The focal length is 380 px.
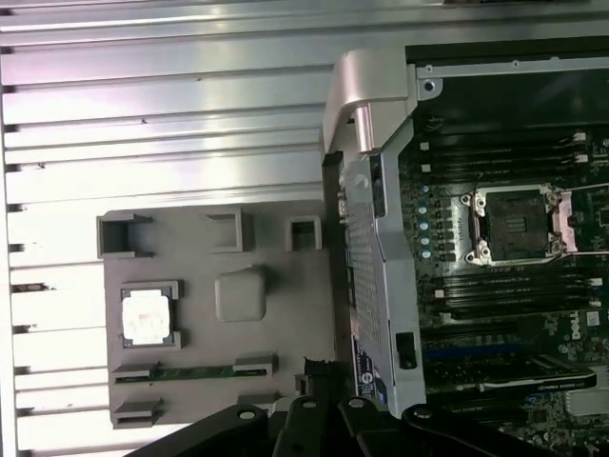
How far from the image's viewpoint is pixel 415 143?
35.6 centimetres

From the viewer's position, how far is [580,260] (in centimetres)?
36.0

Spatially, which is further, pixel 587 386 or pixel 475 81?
pixel 587 386

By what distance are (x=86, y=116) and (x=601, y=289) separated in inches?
21.00

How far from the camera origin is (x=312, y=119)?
1.237 feet

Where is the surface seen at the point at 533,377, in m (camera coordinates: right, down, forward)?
(0.176, 0.110, 0.285)

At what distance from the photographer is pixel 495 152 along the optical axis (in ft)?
1.182

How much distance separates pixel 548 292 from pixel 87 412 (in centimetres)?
45.9

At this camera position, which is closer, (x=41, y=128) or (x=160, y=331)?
(x=160, y=331)

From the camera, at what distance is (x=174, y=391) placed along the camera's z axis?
0.358 m

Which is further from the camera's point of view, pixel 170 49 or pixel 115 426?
pixel 170 49

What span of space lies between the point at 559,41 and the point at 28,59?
0.456 m

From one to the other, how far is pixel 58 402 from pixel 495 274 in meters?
0.440

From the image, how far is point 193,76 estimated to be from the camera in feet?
1.236

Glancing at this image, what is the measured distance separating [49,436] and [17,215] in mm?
217

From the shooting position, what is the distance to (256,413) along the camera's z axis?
0.350ft

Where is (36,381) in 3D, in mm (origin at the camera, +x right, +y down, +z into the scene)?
(-259, 143, 363)

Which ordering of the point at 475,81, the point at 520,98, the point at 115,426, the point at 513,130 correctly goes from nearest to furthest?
the point at 475,81, the point at 520,98, the point at 115,426, the point at 513,130

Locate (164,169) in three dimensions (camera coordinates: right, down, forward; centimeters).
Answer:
(-13.7, -6.3, 37.3)

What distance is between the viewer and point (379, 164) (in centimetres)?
22.3

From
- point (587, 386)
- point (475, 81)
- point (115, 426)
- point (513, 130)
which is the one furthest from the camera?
point (513, 130)

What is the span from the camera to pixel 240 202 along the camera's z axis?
1.222ft

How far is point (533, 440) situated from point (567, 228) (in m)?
0.204
